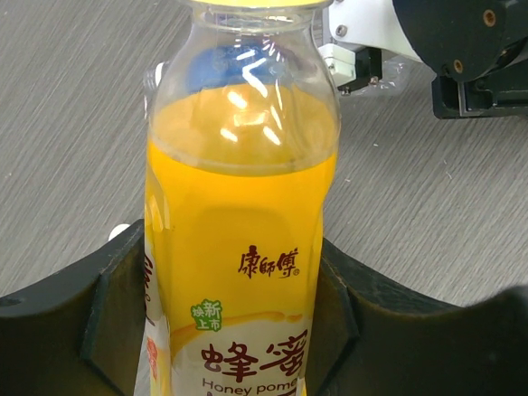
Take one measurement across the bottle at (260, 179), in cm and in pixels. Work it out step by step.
Physical size ≈ 4.0 cm
Endpoints: (146, 176), (332, 181)
Apparent size = √((332 - 146)² + (181 - 176)²) = 186 px
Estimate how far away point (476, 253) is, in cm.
26.7
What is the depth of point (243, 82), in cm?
7.3
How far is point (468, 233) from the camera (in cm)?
27.0
